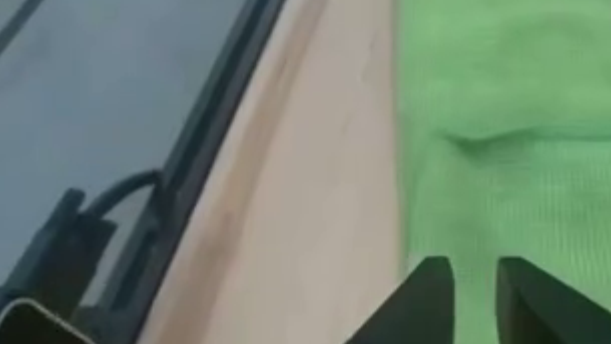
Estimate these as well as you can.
the point at x=565, y=181 depth from viewpoint: 8.5 inches
the point at x=51, y=273 distance from lens: 8.2 inches
camera range to the point at x=557, y=201: 8.3 inches
depth of the point at x=203, y=149: 10.9 inches
the point at x=411, y=315 depth (from camera): 3.1 inches
the point at x=215, y=245 range from camera: 9.6 inches
